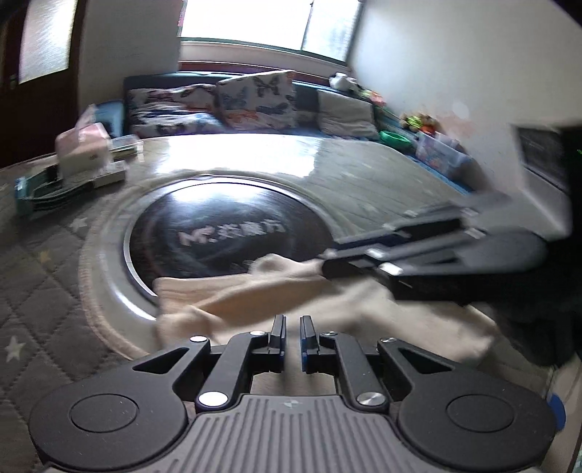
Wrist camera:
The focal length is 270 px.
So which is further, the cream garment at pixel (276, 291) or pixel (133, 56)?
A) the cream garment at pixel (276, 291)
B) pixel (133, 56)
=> B)
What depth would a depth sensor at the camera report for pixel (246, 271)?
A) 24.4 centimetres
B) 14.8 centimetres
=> A)
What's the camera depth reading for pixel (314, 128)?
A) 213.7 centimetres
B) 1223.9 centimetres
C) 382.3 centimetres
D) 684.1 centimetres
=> A)
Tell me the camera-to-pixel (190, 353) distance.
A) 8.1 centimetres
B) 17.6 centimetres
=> A)
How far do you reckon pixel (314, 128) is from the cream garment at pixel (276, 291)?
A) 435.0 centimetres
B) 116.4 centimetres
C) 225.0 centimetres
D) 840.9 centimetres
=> C)
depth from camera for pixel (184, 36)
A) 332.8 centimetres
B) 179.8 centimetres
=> B)
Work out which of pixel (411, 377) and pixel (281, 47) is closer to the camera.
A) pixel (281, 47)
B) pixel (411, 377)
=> B)
